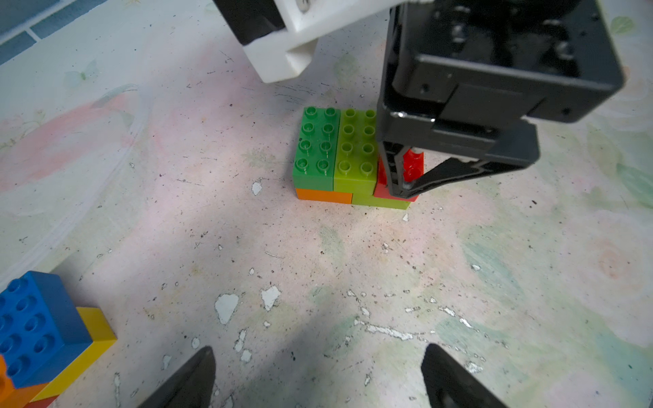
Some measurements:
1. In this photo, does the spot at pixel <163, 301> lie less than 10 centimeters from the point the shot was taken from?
no
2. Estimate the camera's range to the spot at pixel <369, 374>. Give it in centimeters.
15.5 centimeters
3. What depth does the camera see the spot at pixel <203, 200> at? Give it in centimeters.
21.1 centimeters
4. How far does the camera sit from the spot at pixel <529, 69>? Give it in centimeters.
6.1 centimeters
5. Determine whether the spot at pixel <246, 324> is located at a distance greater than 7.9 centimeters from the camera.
yes
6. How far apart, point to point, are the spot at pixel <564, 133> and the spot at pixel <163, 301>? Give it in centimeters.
37.4 centimeters
